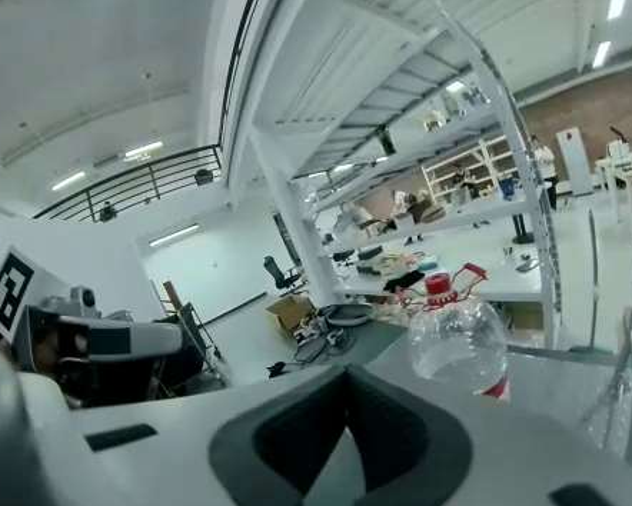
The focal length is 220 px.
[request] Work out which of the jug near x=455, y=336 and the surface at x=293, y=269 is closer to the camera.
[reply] The jug near x=455, y=336
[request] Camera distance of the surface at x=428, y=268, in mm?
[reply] 1565 mm
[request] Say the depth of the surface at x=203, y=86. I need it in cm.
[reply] 391.7 cm
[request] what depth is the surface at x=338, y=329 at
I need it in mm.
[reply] 1921 mm
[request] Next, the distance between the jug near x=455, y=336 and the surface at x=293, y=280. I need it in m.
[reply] 5.057 m
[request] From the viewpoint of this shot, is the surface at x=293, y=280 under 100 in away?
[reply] No
